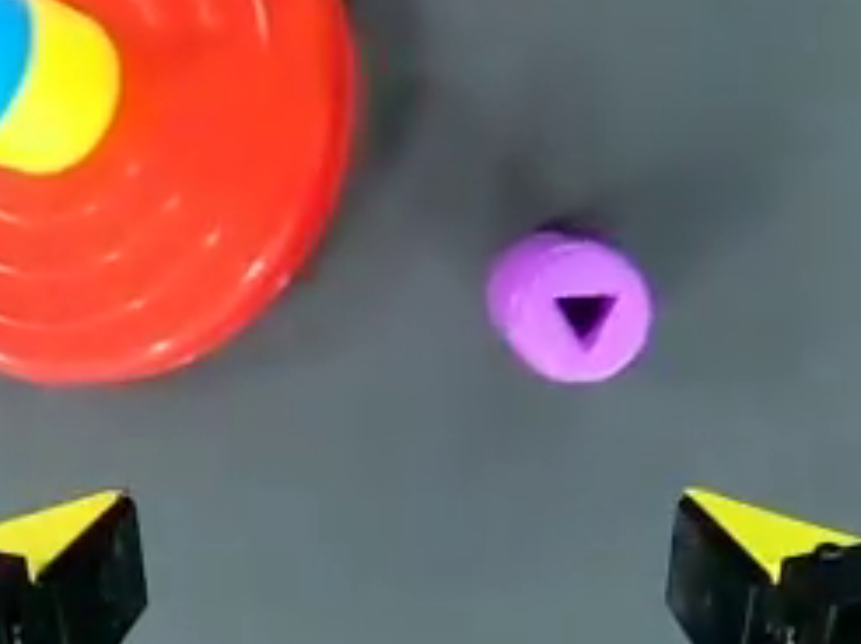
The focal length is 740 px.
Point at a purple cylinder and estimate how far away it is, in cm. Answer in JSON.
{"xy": [568, 302], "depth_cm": 17.2}
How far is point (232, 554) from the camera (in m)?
0.218
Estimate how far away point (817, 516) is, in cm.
21.5
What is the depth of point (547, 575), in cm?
21.7
